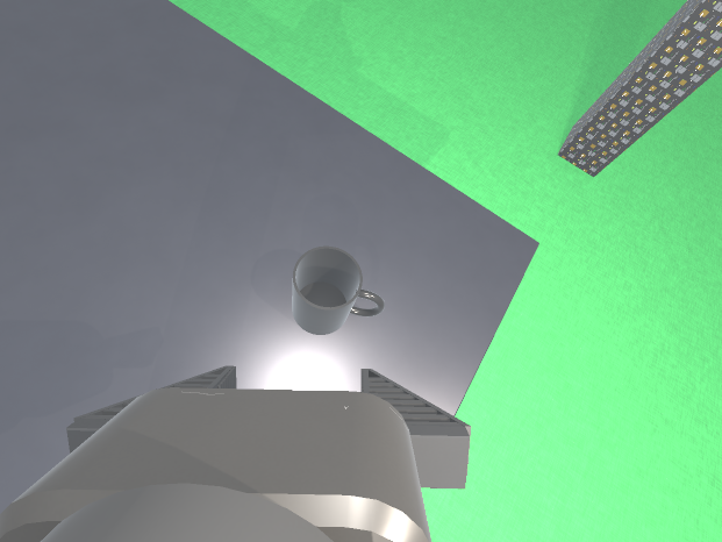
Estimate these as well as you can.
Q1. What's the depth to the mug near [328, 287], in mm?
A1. 483

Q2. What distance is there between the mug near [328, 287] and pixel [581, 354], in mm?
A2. 1312

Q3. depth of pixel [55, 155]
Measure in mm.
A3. 497

